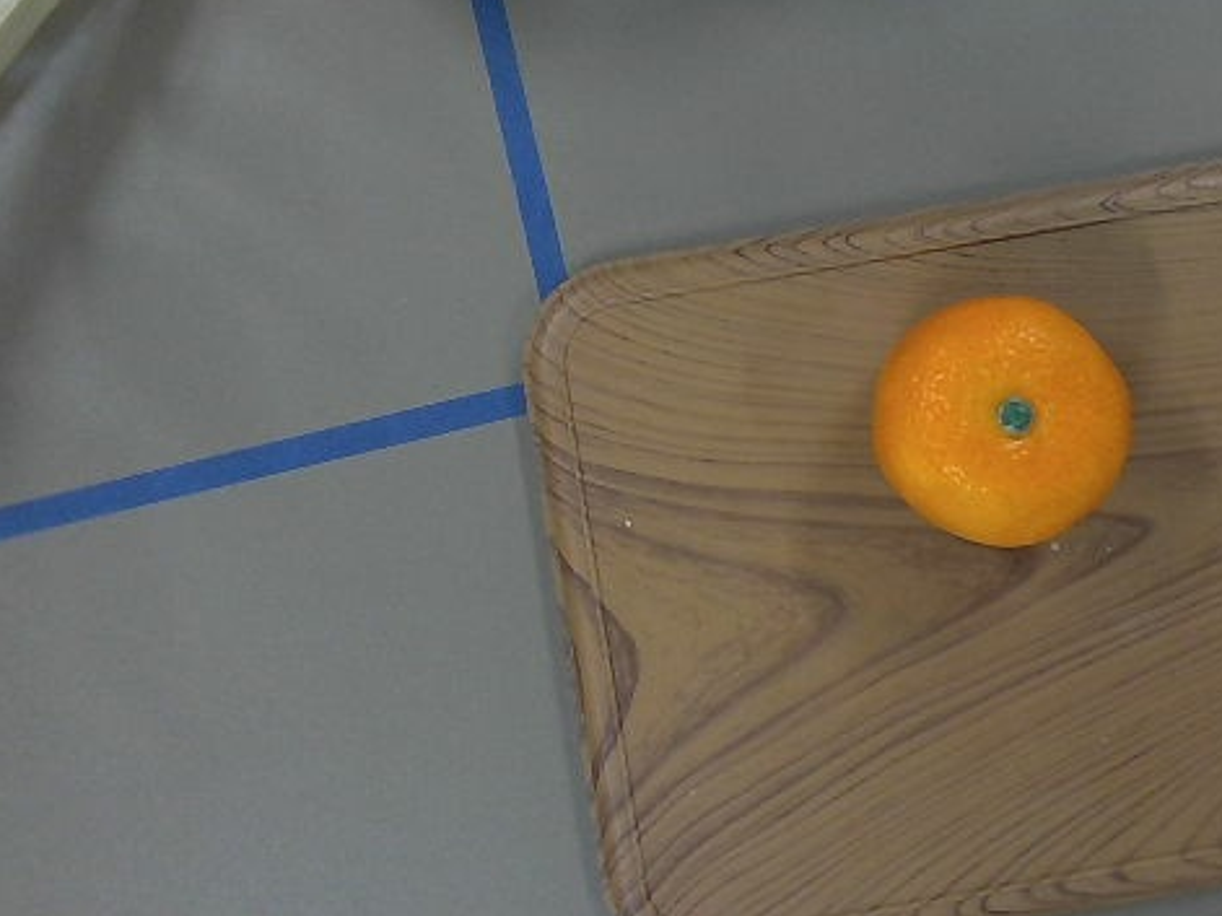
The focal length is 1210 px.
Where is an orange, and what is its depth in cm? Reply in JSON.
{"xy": [1002, 408], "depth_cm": 32.0}
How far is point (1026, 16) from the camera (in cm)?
39.4
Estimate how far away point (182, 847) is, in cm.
37.0
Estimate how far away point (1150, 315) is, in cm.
37.6
